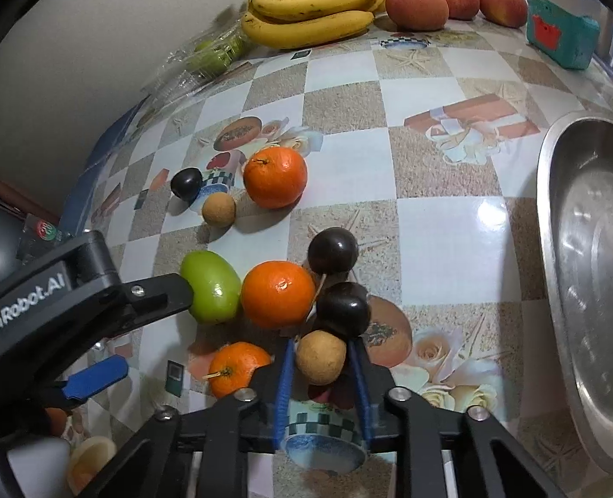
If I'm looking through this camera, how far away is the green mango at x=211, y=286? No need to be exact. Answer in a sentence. Seen from the camera, the green mango at x=211, y=286 lies at a depth of 0.13 m.
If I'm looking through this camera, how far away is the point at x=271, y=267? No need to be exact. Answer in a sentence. Seen from the camera, the point at x=271, y=267 lies at a depth of 0.13 m.
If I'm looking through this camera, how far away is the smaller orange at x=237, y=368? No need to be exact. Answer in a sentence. Seen from the camera, the smaller orange at x=237, y=368 lies at a depth of 0.11 m.
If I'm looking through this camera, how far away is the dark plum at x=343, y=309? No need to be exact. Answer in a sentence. Seen from the camera, the dark plum at x=343, y=309 lies at a depth of 0.11 m.
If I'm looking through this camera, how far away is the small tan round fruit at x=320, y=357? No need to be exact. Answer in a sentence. Seen from the camera, the small tan round fruit at x=320, y=357 lies at a depth of 0.11 m.
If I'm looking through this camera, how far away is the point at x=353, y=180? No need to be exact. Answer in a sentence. Seen from the camera, the point at x=353, y=180 lies at a depth of 0.16 m.
